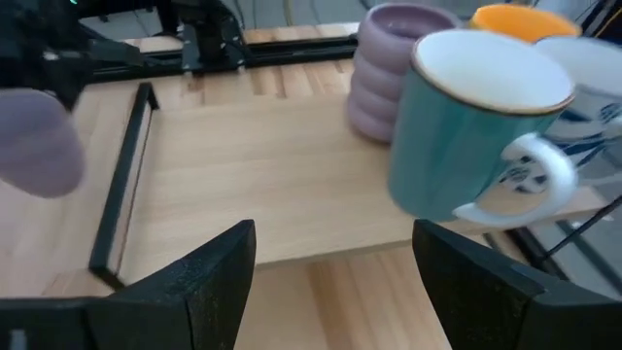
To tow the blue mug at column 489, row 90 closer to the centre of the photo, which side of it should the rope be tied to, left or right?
Left
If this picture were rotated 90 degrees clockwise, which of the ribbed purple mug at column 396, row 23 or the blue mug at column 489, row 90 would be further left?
The blue mug
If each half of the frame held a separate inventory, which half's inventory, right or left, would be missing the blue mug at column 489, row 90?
Left
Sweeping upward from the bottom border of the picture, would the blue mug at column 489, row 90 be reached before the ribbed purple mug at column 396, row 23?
Yes
